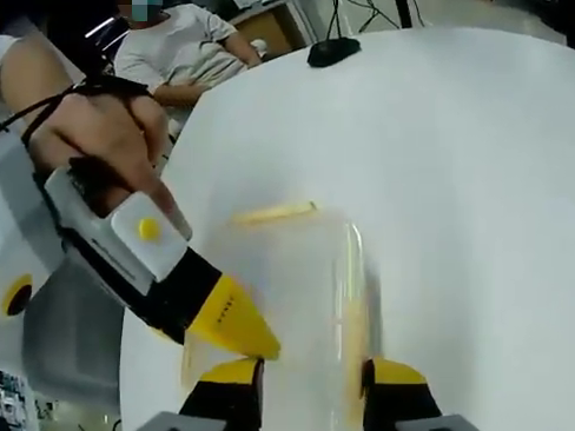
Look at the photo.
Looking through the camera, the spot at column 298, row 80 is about 36 centimeters away.
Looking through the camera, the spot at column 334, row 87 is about 32 centimeters away.
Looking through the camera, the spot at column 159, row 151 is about 13 centimeters away.
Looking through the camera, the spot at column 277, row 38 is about 148 centimeters away.
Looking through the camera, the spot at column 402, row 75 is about 28 centimeters away.
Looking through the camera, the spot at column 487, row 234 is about 15 centimeters away.
